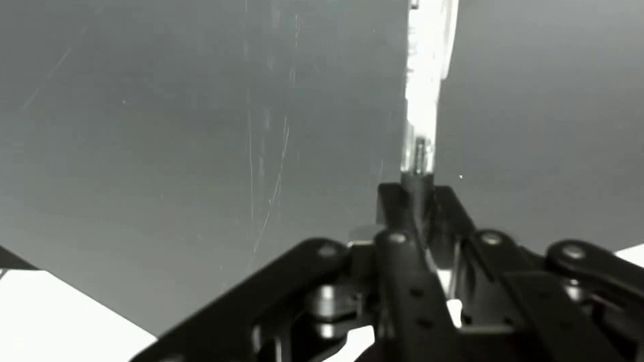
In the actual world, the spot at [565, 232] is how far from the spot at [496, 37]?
Just about 18.3 centimetres.
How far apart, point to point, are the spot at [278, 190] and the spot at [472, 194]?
Just about 16.4 centimetres.
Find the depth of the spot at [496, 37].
Somewhere near 29.0 centimetres.
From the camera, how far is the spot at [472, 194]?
It's about 38.5 centimetres away.
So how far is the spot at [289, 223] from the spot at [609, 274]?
Approximately 37.1 centimetres.
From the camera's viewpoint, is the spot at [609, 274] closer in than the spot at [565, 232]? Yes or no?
yes
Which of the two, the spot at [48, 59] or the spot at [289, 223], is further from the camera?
The spot at [289, 223], it's more distant.
